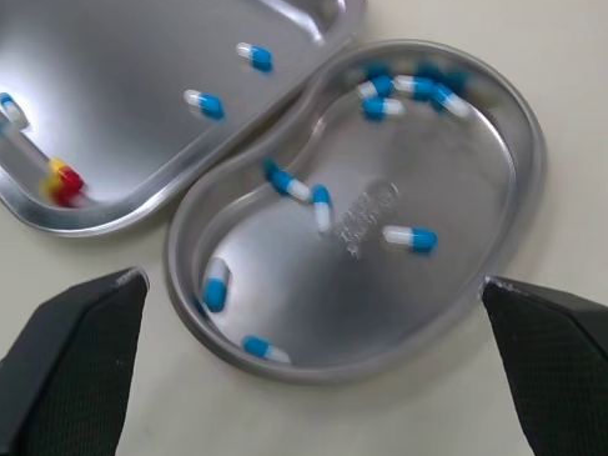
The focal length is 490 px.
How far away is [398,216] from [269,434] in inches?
4.26

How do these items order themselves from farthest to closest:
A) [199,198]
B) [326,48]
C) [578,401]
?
[326,48]
[199,198]
[578,401]

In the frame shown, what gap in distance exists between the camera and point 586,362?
0.07 m

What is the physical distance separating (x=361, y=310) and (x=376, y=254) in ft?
0.09

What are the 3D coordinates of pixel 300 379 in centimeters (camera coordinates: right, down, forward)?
(-0.1, 5.4, 17.2)

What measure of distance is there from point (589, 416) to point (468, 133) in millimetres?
191

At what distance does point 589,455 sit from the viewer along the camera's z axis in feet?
0.23

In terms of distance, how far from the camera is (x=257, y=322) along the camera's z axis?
0.635ft

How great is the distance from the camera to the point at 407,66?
251 millimetres

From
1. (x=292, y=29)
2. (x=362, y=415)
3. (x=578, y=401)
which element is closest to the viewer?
(x=578, y=401)

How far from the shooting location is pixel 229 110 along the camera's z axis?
0.26 meters

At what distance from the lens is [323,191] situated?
22.5 cm

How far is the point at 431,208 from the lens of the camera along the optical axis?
22.2cm

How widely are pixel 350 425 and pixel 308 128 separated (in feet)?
0.44

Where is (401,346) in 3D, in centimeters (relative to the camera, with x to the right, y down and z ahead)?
(3.4, 4.2, 16.9)

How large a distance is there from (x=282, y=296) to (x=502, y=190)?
111 millimetres

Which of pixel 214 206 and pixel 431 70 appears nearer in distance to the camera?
pixel 214 206

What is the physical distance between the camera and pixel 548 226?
21.2cm

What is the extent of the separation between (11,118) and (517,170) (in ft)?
0.84

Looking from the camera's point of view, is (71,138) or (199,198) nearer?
(199,198)

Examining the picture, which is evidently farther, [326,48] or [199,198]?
[326,48]

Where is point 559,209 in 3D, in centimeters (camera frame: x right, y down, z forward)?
(11.1, -0.8, 21.6)

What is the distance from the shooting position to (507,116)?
9.12 inches
